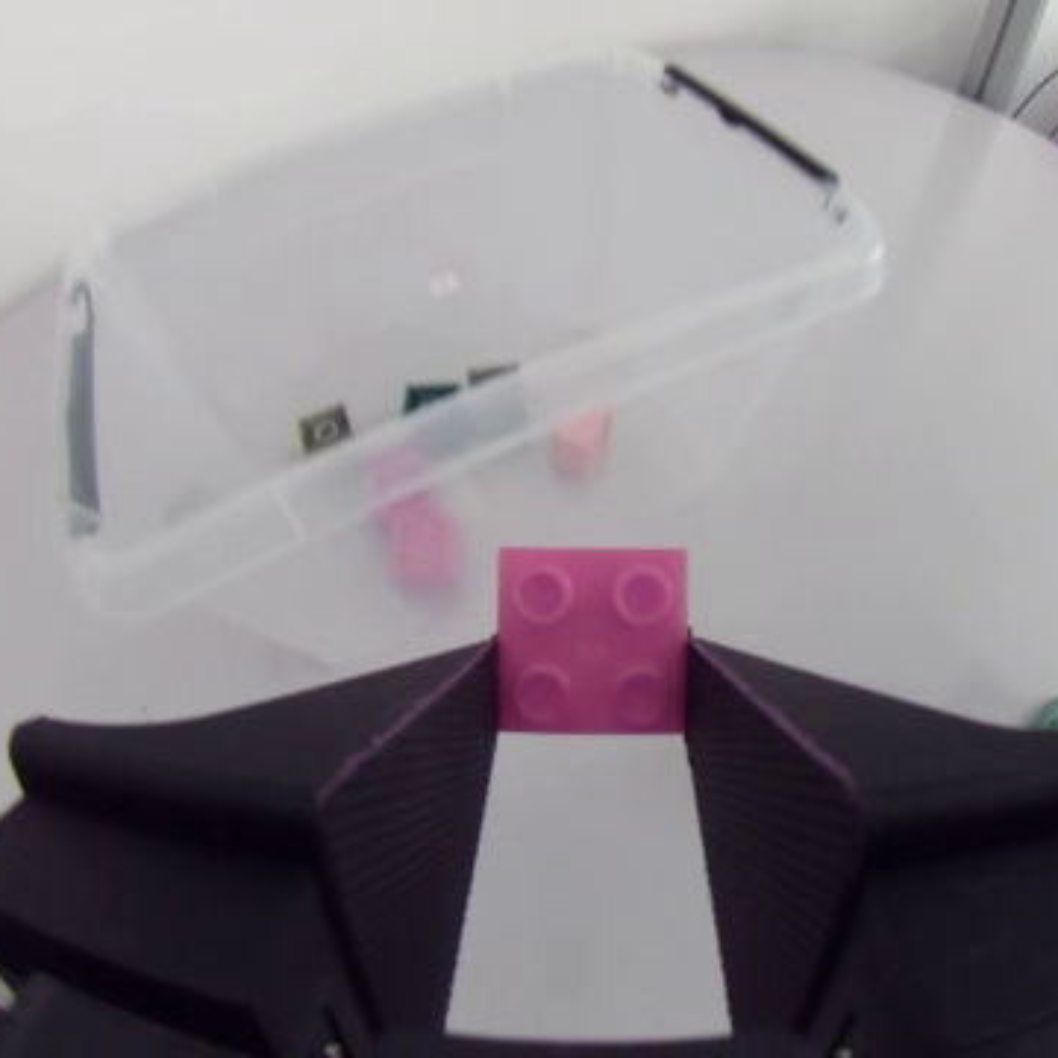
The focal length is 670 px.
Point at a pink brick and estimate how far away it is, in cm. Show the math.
Position in the image: (592, 624)
Endpoints: (495, 640), (686, 640)
Span in pixels = 686 - 495 = 191 px
True span ≈ 3.0 cm
Distance = focal length * true span / span in pixels = 670 * 3.0 / 191 = 10.5 cm
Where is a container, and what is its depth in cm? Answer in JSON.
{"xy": [236, 324], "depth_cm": 28.3}
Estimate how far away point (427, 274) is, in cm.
32.8
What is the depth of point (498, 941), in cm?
23.6
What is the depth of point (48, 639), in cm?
29.3
